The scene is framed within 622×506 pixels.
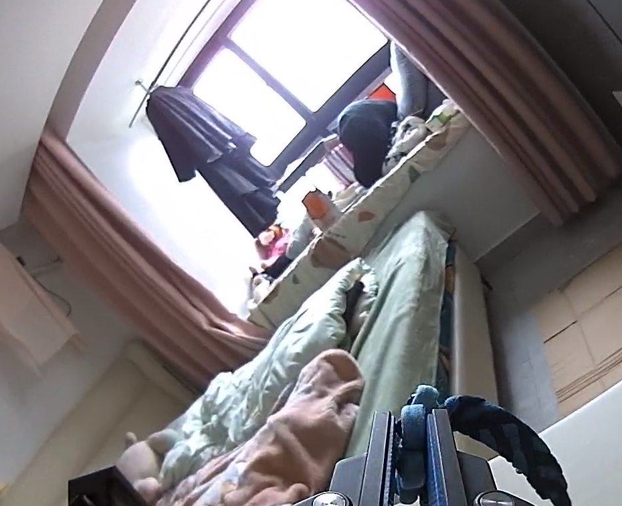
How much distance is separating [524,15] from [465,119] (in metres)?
0.49

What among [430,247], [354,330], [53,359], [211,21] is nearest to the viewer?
[354,330]

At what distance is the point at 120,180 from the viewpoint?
7.771ft

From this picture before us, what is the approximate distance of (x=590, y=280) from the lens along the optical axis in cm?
105.8

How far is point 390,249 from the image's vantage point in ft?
4.81

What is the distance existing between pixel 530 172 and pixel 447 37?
1.945 feet

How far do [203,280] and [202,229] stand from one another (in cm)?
44.5

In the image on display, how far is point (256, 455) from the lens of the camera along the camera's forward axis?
2.014 ft

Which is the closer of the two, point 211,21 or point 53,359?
point 53,359

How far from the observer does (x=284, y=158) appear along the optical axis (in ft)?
9.39

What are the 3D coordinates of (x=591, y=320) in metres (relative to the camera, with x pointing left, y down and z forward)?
(-0.755, 0.164, 0.921)

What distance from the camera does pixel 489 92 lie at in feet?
4.32

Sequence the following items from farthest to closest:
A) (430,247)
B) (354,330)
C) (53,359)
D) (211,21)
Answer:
1. (211,21)
2. (53,359)
3. (430,247)
4. (354,330)

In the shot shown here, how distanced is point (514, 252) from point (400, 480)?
1.74 metres

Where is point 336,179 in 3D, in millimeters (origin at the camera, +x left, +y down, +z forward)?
(-153, -469, 2622)

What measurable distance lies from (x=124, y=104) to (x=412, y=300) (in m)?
2.45

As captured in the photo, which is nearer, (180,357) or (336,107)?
(180,357)

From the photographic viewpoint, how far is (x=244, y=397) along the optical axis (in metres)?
1.21

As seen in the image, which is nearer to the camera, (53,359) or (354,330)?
(354,330)

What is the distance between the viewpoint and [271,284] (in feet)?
7.83

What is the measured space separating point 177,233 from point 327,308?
5.466 ft

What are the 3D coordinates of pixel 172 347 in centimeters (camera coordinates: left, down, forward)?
(84.1, 52.0, 232.6)

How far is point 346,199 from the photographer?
8.005 feet
